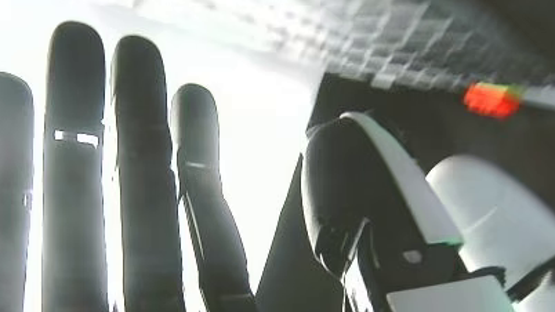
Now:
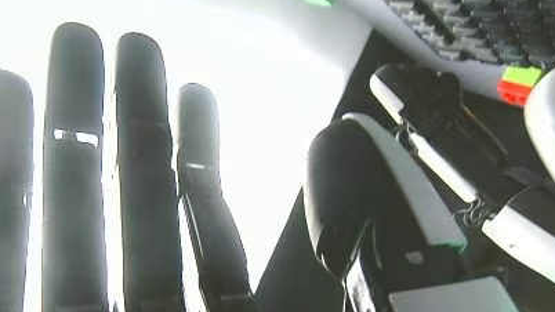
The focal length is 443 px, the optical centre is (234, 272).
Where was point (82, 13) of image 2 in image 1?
out of view
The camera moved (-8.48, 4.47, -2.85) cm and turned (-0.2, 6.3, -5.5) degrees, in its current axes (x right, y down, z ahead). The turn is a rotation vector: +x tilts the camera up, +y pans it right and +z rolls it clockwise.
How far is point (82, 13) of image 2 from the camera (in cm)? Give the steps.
Match in image 1: out of view, so can't triangulate
Depth ~ 34.4 cm
